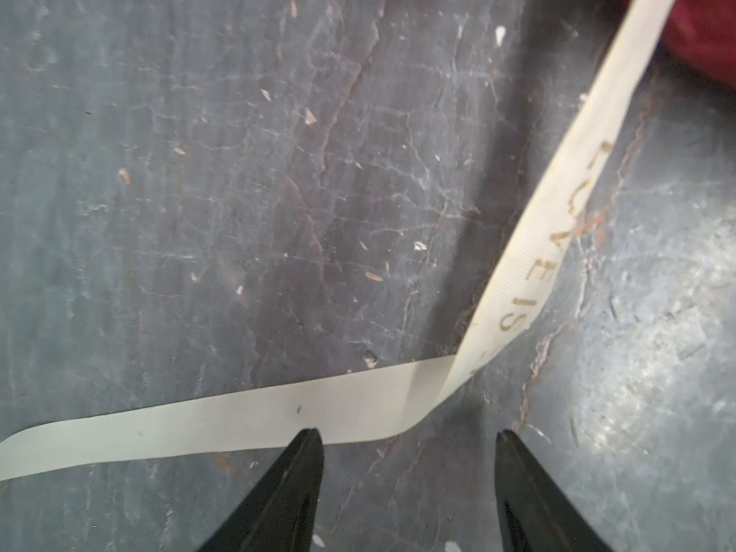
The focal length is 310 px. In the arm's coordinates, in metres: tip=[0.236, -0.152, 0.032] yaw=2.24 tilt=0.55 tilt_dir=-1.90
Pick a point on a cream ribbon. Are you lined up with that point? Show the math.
Cream ribbon: at (365, 405)
Where the gripper would land: (425, 413)
Gap right in the picture ≈ -0.024 m
Gap up in the picture ≈ 0.000 m
Picture right, in the arm's axes = (cos(yaw), sin(yaw)) = (cos(2.24), sin(2.24)) = (-0.620, 0.784)
Picture up, in the arm's axes = (-sin(yaw), cos(yaw)) = (-0.784, -0.620)
Move = gap right * picture right + gap up * picture up = -0.024 * (-0.620, 0.784) + 0.000 * (-0.784, -0.620) = (0.015, -0.019) m
Target = tip + move = (0.236, -0.152) + (0.015, -0.019) = (0.251, -0.171) m
Length of the move = sqrt(0.015^2 + (-0.019)^2) = 0.024 m
Lined up (within 0.02 m)? 0.024 >= 0.02, so no
